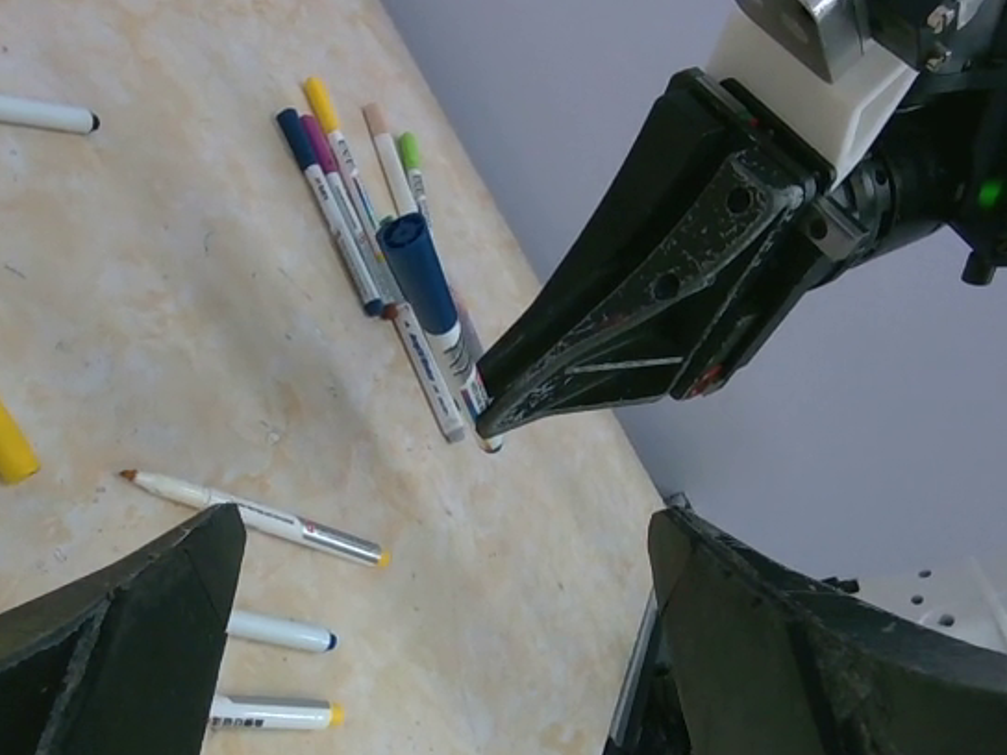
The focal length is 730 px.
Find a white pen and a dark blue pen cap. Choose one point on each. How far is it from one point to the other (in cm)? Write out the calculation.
White pen: pixel (245, 624), depth ≈ 26.4 cm
Dark blue pen cap: pixel (406, 243), depth ≈ 16.6 cm
Difference across the image ≈ 13.1 cm
Depth difference = 26.4 - 16.6 = 9.8 cm
Distance = √(difference across the image² + depth difference²) = √(13.1² + 9.8²) = 16.4 cm
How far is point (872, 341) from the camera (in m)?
0.671
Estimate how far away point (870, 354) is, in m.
0.675
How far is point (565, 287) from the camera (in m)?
0.246
